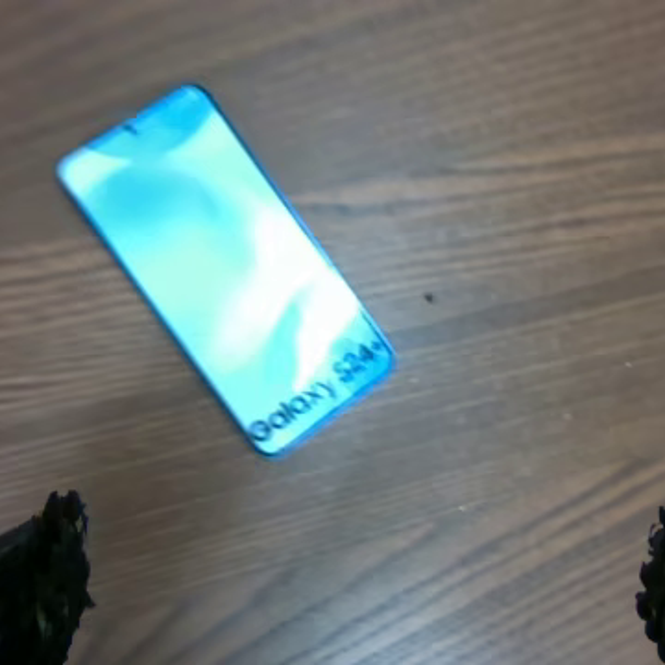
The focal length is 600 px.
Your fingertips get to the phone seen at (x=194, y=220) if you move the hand 0.078 m left, 0.001 m up and 0.186 m forward.
